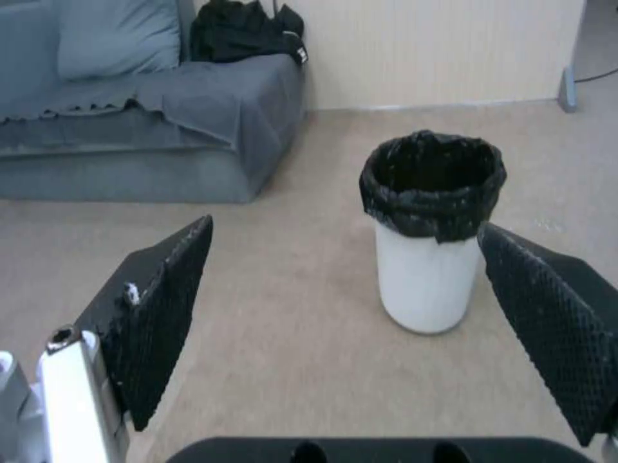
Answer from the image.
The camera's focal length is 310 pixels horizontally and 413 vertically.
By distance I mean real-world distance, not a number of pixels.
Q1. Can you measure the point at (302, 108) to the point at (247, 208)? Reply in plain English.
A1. The estimated distance from the point at (247, 208) to the point at (302, 108) is 78.5 centimetres.

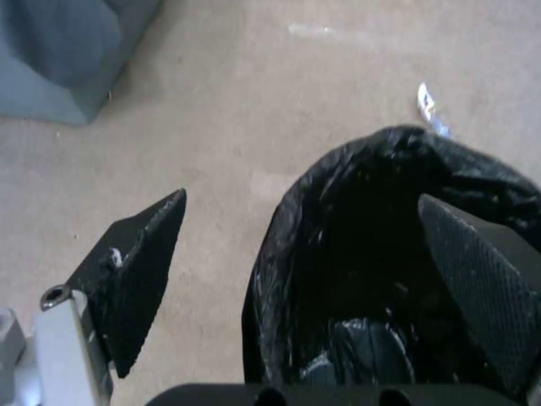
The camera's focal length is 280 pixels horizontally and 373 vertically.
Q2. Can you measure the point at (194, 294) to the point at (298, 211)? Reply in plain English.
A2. The estimated distance from the point at (298, 211) to the point at (194, 294) is 28.8 centimetres.

